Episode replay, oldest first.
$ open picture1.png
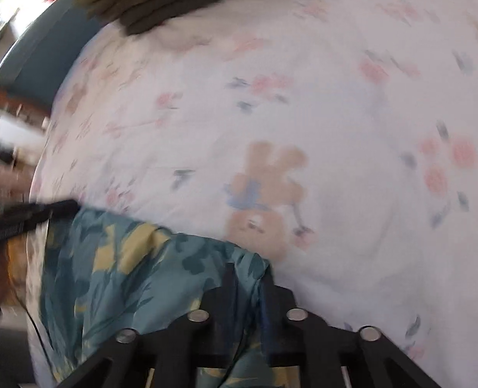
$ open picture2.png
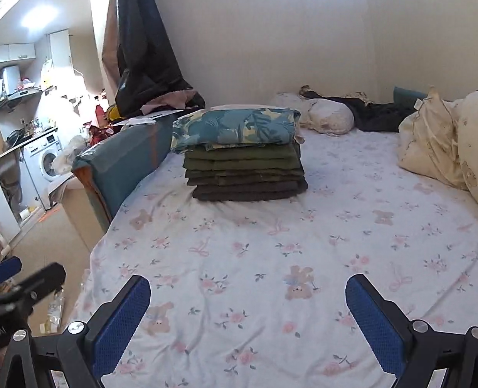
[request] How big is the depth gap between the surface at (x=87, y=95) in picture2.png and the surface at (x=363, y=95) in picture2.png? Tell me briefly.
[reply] It's 66.0 centimeters deeper.
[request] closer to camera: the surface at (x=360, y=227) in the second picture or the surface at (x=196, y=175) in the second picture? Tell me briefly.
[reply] The closer one is the surface at (x=360, y=227) in the second picture.
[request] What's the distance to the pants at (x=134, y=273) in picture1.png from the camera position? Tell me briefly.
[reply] Somewhere near 14.7 centimeters.
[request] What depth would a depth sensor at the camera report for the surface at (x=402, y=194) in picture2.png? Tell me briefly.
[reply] Its depth is about 53.8 centimeters.
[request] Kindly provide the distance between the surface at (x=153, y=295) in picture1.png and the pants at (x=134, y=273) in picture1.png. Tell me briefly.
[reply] Estimated: 2.5 centimeters.
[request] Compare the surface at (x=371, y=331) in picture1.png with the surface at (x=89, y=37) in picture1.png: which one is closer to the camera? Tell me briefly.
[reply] The surface at (x=371, y=331) in picture1.png is closer to the camera.
